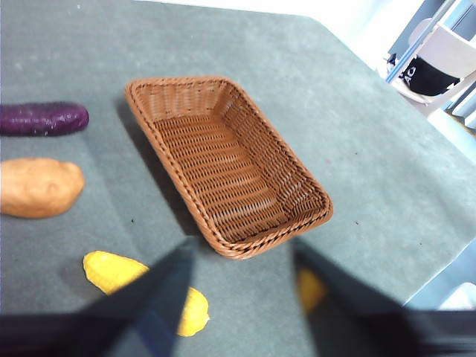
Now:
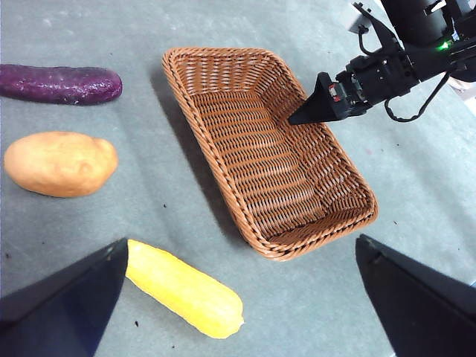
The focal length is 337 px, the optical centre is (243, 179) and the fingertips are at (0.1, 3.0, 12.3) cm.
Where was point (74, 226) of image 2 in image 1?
[45, 244]
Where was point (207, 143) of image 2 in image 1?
[167, 159]
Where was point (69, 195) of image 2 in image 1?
[40, 215]
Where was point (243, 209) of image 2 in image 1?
[203, 215]
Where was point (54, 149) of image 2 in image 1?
[23, 173]
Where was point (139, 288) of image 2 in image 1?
[105, 293]
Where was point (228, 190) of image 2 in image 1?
[189, 199]
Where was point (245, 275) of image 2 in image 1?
[213, 279]
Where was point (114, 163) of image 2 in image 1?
[80, 183]
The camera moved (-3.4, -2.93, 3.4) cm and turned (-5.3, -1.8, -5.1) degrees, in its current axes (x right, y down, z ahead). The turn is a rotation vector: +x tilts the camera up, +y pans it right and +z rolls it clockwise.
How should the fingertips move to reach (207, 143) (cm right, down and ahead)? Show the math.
In image 1: (167, 159)
Lens distortion: small
Corrected for the turn = (167, 159) rotated by (5.3, 1.8, 5.1) degrees = (181, 121)
Parallax in x = 181 - 207 = -26 px
Pixels from centre = 181 - 243 = -62 px
Depth = (focal length × move right - pixels from centre × move ahead) / parallax = (337 × (-3.4) - (-62) × 3.4) / (-26) = (-1145.8 - (-210.8)) / (-26) = -935 / (-26) = 36.0 cm
Right of the camera = (x - centre x) × depth / focal length = (207 - 243) × 36.0 / 337 = -3.8 cm
Down from the camera = (y - centre y) × depth / focal length = (143 - 179) × 36.0 / 337 = -3.8 cm
From the fingertips = (right, down, depth) - fingertips = (-3.8, -3.8, 36.0) - (0.1, 3.0, 12.3) = (-3.9, -6.8, 23.7) cm
Is that point where the fingertips would close? no
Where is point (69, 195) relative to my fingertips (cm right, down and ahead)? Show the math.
In image 1: (40, 215)
Lens distortion: small
Corrected for the turn = (40, 215) rotated by (5.3, 1.8, 5.1) degrees = (54, 166)
Parallax in y = 166 - 195 = -29 px
Pixels from centre = 166 - 179 = -13 px
Depth = (focal length × move down - pixels from centre × move ahead) / parallax = (337 × (-2.93) - (-13) × 3.4) / (-29) = (-987.41 - (-44.2)) / (-29) = -943.21 / (-29) = 32.5 cm
Right of the camera = (x - centre x) × depth / focal length = (69 - 243) × 32.5 / 337 = -16.8 cm
Down from the camera = (y - centre y) × depth / focal length = (195 - 179) × 32.5 / 337 = 1.5 cm
From the fingertips = (right, down, depth) - fingertips = (-16.8, 1.5, 32.5) - (0.1, 3.0, 12.3) = (-16.9, -1.5, 20.2) cm
Is that point where the fingertips would close? no
